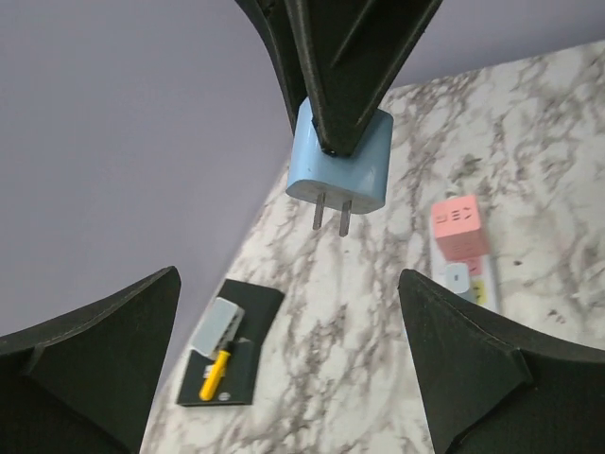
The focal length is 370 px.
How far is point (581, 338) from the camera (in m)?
0.411
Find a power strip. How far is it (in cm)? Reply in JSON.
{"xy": [479, 265], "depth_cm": 49.3}
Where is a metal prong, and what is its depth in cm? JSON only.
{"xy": [319, 203], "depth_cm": 16.8}
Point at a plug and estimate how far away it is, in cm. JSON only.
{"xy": [347, 184], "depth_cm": 15.2}
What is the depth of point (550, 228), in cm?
49.9
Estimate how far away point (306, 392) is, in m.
0.557
